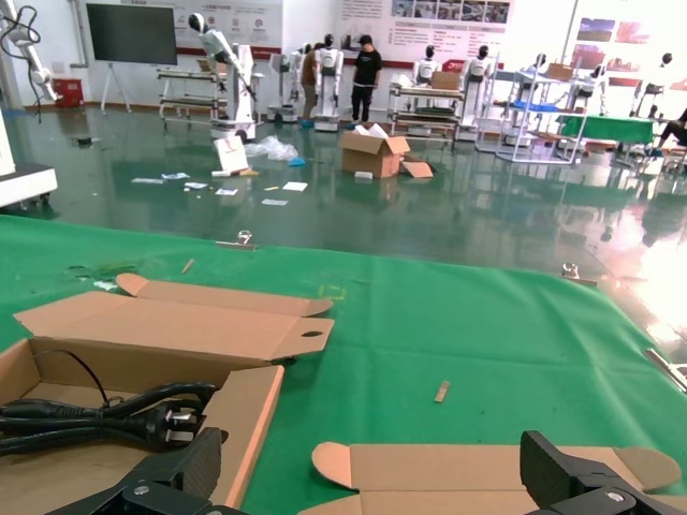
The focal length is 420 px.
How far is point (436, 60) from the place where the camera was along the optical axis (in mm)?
5439

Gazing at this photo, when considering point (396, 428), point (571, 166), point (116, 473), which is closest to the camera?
point (116, 473)

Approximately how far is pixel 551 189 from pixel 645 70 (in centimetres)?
230.0

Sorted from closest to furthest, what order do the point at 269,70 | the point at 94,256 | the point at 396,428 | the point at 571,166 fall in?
1. the point at 396,428
2. the point at 94,256
3. the point at 571,166
4. the point at 269,70

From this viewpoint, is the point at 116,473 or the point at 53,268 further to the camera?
the point at 53,268

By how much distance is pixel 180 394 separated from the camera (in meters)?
0.37

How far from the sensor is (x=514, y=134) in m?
5.11

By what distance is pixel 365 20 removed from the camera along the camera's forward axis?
5.40m

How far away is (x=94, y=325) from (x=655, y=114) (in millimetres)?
6140

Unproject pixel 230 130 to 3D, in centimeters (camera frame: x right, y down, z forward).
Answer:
(-127.7, -143.7, 463.6)

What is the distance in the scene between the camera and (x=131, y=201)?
3171mm

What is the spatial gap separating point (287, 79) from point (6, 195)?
3.95m

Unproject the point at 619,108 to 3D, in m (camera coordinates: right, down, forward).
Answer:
(3.328, -1.839, 5.049)

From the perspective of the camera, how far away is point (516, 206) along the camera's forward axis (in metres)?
3.66

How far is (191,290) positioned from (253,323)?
0.487 feet

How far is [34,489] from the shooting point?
0.31 metres

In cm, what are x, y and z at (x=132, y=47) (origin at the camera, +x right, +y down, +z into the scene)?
(-277.6, -277.0, 541.7)

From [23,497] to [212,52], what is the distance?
4.91 meters

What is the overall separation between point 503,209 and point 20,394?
361.2 centimetres

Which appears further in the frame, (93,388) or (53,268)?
(53,268)

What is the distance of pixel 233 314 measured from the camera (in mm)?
524

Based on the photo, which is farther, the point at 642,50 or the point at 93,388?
the point at 642,50

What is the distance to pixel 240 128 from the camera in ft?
15.32
